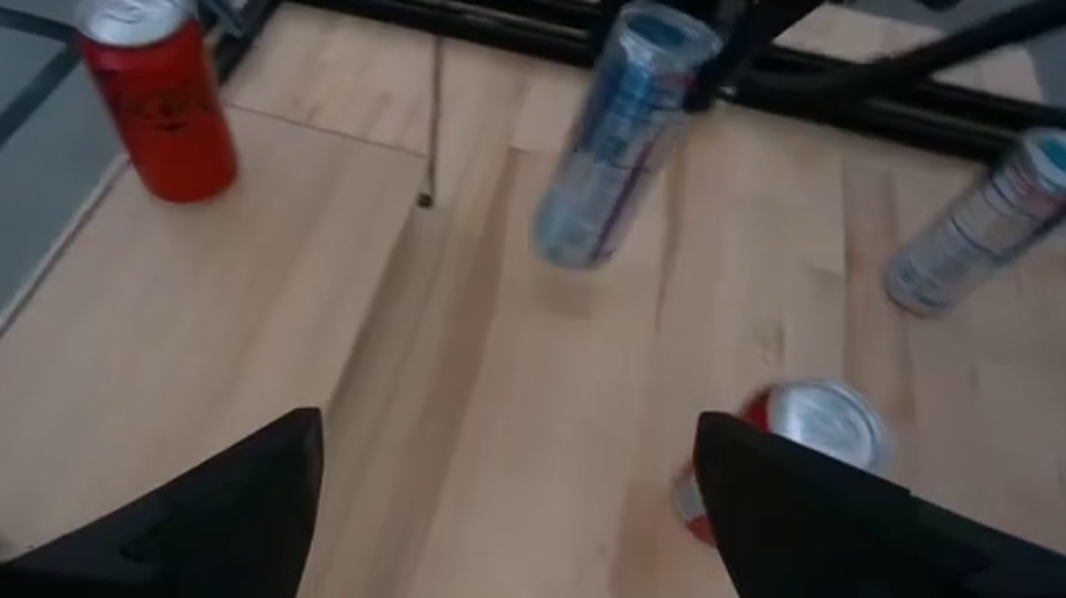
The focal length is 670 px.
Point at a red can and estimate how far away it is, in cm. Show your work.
Location: (143, 38)
Edges: (112, 114), (211, 67)
Size in pixels = sqrt((211 - 112)^2 + (114 - 67)^2) = 110 px
True size: about 6.2 cm
Distance from the camera = focal length * true size / size in pixels = 670 * 6.2 / 110 = 37.8 cm
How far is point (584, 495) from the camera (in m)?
0.409
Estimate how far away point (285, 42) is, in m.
0.603
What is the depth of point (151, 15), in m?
0.352
